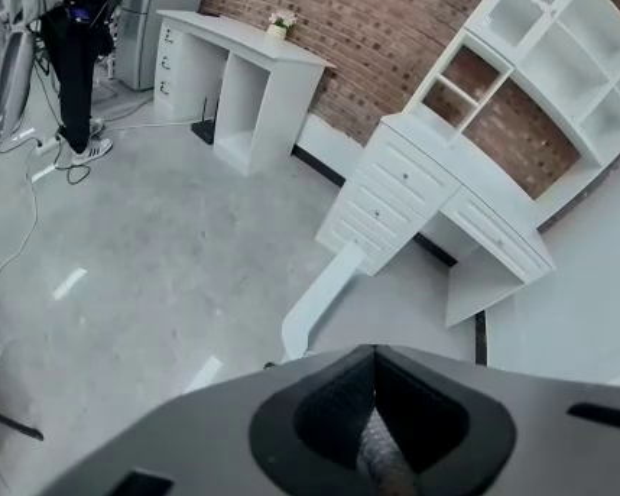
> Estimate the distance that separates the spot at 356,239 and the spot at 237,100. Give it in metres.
1.090
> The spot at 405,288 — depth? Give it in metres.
1.213
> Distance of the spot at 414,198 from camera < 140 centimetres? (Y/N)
Y.
